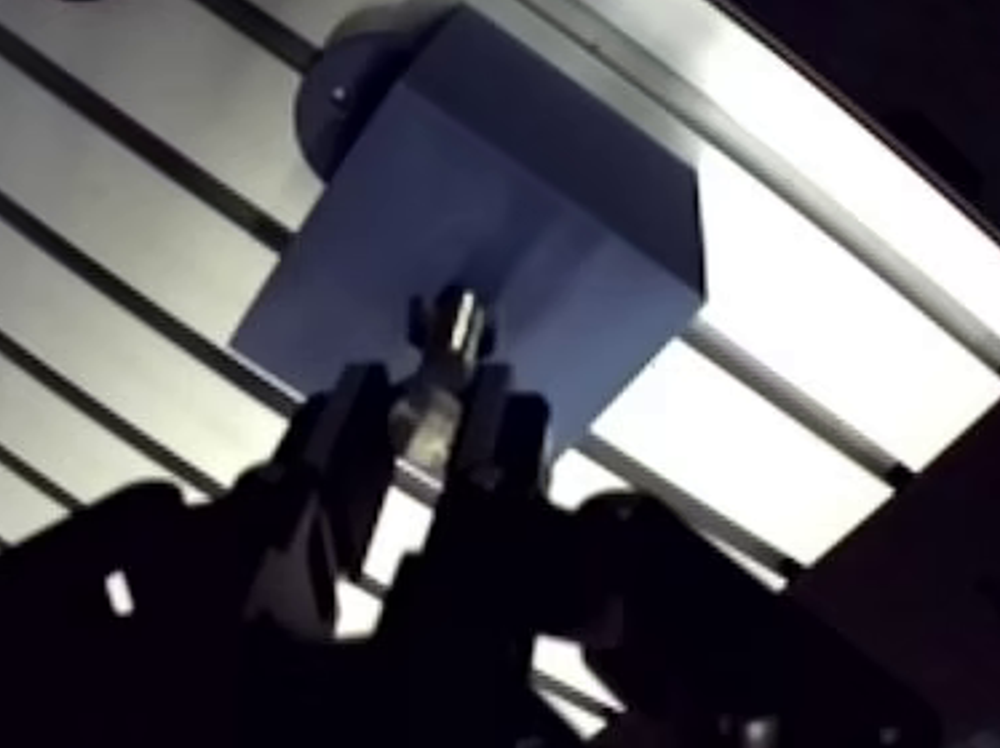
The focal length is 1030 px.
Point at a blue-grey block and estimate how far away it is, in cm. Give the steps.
Position in the image: (506, 196)
Endpoints: (337, 168), (637, 368)
Size in the image = sqrt((637 - 337)^2 + (368 - 168)^2) = 361 px
True size: about 7.2 cm
Depth = focal length * true size / size in the image = 1030 * 7.2 / 361 = 20.5 cm
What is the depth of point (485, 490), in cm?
12.9
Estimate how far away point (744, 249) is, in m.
0.274
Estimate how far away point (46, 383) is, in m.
0.311
